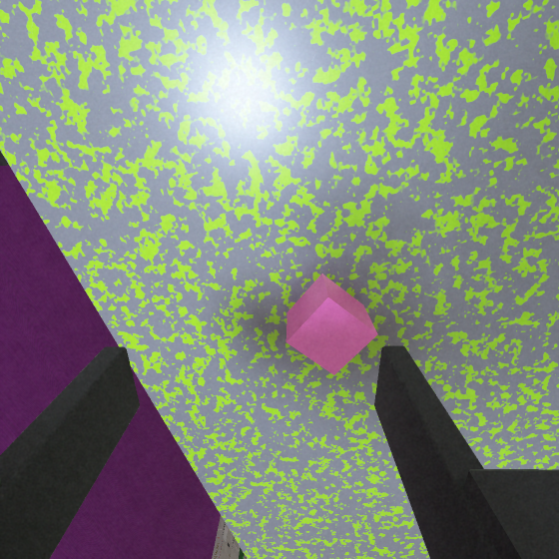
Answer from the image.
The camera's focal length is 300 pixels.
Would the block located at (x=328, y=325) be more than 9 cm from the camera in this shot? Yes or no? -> yes
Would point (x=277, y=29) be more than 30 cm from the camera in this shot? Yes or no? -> no
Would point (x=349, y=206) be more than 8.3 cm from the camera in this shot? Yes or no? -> yes
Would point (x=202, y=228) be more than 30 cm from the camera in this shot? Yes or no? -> no
